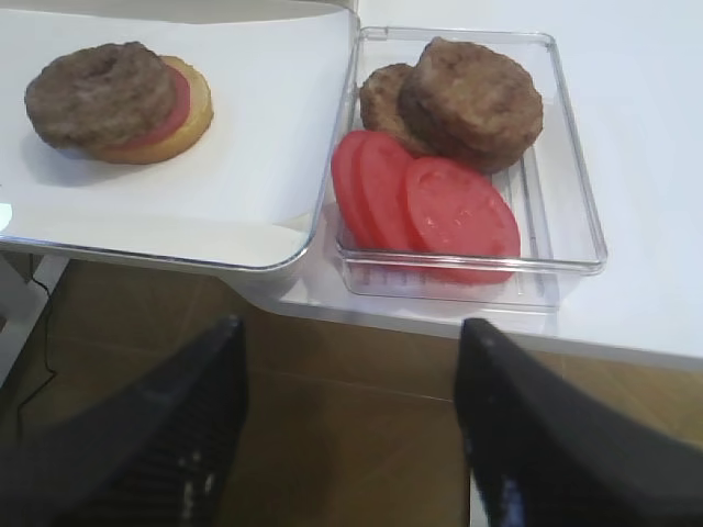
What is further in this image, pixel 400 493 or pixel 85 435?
pixel 400 493

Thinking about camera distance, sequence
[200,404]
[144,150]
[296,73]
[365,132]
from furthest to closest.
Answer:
[296,73]
[144,150]
[365,132]
[200,404]

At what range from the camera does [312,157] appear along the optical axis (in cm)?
35.9

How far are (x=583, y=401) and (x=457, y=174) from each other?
24.6 cm

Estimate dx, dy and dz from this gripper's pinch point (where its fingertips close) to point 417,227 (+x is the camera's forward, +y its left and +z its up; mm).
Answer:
(155, -33, 35)

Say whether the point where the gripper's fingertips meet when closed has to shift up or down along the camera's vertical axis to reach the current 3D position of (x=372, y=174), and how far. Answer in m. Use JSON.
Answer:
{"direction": "up", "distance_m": 0.064}

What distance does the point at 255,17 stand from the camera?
43.9 centimetres

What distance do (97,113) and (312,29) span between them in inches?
7.48

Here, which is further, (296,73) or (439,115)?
(296,73)

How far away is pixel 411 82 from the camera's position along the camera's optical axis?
1.082 ft

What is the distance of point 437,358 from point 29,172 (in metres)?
0.922

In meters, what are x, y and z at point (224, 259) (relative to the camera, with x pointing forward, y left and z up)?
(0.286, 0.069, -0.007)

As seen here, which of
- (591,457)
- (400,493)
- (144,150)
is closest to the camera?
(591,457)

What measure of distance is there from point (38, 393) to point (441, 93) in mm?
1104

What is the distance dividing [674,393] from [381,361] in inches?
23.18

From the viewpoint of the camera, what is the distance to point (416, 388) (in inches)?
43.39

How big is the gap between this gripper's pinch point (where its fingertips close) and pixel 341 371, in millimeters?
1032

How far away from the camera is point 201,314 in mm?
1191

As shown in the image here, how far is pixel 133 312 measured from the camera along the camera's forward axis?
119.4cm

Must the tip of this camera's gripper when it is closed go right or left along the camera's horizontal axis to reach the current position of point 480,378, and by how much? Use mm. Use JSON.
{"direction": "right", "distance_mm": 25}

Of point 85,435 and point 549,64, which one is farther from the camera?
point 549,64

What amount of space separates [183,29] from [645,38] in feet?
1.224

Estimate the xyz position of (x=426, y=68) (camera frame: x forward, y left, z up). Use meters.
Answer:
(0.324, -0.043, 0.108)

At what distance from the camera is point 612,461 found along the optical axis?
63 mm

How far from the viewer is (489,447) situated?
10.0 cm

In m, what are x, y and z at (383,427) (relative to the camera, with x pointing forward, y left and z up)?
(1.057, -0.058, -0.355)

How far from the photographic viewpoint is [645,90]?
40.0cm
